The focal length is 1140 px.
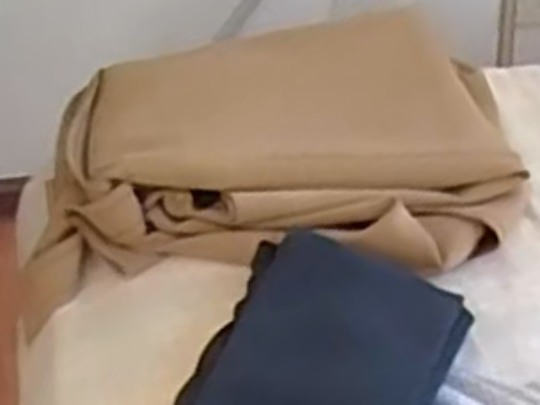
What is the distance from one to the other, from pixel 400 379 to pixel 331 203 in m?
0.231

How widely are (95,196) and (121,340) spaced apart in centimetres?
13.1

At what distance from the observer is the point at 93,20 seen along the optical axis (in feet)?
5.274

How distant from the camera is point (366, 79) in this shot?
1071 millimetres

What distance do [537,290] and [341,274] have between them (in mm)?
186

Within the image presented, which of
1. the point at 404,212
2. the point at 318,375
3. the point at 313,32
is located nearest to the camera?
the point at 318,375

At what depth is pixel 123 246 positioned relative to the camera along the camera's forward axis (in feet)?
3.062

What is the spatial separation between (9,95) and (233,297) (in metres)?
0.874

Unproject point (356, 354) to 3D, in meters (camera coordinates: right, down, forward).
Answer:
(0.057, 0.100, 0.750)

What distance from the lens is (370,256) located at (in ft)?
2.874

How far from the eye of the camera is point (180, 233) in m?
0.938

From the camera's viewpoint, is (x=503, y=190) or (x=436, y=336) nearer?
(x=436, y=336)

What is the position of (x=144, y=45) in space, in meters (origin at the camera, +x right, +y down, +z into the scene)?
(-0.180, -0.225, 1.619)

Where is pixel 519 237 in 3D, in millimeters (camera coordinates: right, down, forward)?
(211, 29, 965)

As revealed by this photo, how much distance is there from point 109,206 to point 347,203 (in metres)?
0.195

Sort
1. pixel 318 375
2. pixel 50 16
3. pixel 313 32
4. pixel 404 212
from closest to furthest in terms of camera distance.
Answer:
pixel 318 375, pixel 404 212, pixel 313 32, pixel 50 16

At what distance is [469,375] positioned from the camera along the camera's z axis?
0.829 metres

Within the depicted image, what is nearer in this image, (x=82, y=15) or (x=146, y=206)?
(x=146, y=206)

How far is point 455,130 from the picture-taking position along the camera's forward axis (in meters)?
0.990

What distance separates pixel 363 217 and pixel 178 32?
766 millimetres

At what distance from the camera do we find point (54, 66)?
1627 millimetres

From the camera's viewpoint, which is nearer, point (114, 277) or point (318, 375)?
point (318, 375)

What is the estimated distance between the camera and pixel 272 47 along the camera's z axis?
115.1cm
